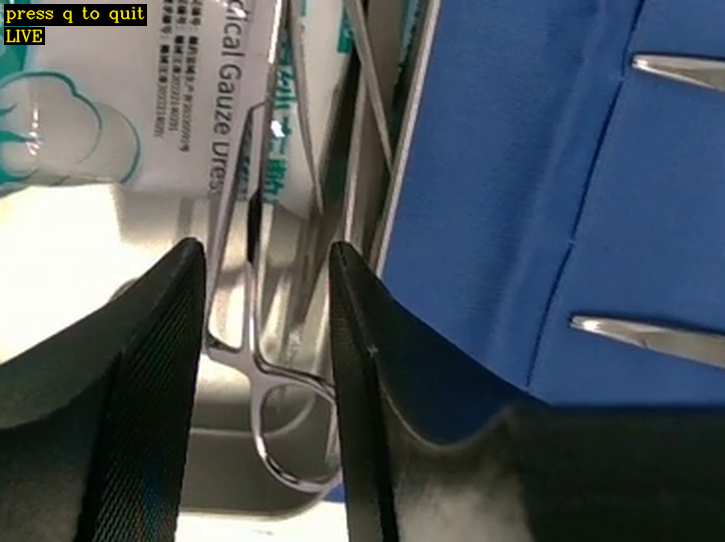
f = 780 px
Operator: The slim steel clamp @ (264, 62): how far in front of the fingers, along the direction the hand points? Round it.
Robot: 1 inch
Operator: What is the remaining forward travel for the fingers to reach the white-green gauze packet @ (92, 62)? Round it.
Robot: 1 inch
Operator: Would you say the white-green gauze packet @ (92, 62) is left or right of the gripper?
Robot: left
